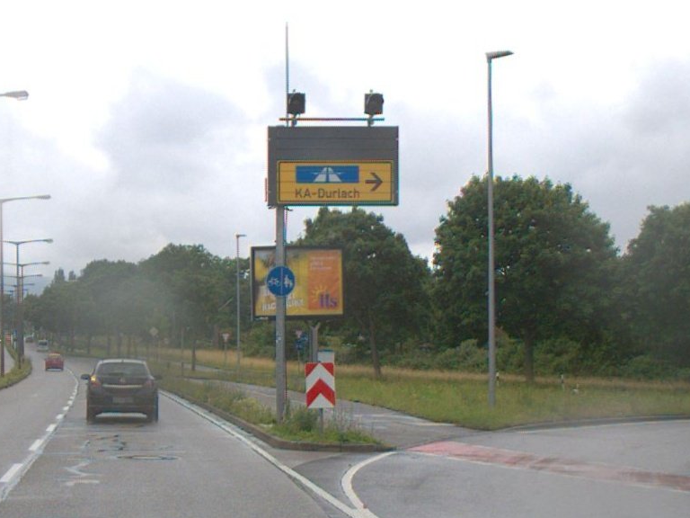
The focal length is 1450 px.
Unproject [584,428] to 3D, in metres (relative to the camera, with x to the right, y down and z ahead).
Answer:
(5.71, 3.89, 35.69)

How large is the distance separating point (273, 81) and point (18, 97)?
23519 millimetres

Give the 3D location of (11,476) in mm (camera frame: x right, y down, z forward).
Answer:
(-4176, 2587, 17756)

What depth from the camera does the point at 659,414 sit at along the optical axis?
40957mm

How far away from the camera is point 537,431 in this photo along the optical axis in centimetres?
3329

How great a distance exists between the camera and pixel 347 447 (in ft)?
81.0

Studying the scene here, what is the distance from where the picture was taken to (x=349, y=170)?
2925cm

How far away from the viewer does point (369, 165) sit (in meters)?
29.3

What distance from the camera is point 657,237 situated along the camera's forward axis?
82430 millimetres

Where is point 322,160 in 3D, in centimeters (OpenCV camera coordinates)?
(-48, -185, 2917)

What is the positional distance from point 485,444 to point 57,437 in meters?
8.07

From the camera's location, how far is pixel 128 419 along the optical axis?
3228cm

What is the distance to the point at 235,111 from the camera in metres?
28.7

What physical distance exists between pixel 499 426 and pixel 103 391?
9.00 metres

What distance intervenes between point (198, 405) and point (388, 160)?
1931cm

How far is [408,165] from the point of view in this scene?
29331mm
